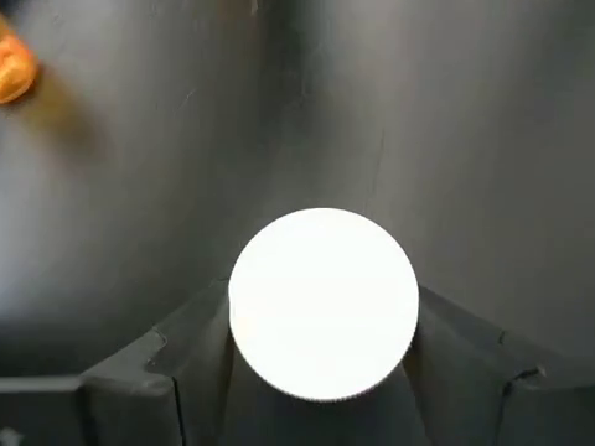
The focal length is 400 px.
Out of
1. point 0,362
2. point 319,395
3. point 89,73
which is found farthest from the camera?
point 89,73

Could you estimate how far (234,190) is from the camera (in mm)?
183

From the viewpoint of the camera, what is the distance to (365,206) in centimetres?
17.5

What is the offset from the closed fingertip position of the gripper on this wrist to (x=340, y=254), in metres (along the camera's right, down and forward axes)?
(0.005, -0.012, -0.009)

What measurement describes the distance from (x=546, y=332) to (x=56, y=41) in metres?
0.28

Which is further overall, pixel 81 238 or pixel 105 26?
pixel 105 26

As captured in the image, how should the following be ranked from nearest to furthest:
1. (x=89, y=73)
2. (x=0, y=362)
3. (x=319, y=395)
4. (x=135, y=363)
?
(x=135, y=363)
(x=319, y=395)
(x=0, y=362)
(x=89, y=73)

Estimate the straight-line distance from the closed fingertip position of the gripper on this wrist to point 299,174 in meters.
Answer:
0.08

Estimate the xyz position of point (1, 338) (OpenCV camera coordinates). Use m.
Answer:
(-0.131, 0.051, 0.170)

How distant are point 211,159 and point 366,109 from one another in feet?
0.25

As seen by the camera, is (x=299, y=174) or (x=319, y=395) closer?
(x=319, y=395)

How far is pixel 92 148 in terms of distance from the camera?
19.7cm

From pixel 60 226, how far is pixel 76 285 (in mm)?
32

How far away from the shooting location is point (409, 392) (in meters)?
0.15

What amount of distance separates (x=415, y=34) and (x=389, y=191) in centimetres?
8.5

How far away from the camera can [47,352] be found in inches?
6.56

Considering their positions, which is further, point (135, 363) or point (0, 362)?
point (0, 362)

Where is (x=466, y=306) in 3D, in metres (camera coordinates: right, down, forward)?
(0.066, 0.033, 0.159)

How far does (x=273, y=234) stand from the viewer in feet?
0.34

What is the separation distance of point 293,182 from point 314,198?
0.01 m

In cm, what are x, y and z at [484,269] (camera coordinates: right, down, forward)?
(7.4, 1.9, 16.3)

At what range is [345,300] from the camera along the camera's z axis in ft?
0.32

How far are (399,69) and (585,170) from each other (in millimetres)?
91

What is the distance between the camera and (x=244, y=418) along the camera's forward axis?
152 mm

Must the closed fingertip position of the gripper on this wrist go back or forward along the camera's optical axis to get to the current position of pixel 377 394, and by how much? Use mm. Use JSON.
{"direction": "forward", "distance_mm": 42}

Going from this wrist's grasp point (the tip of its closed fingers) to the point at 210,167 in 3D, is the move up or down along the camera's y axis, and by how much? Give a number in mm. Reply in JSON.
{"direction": "up", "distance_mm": 46}

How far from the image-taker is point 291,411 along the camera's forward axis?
152mm
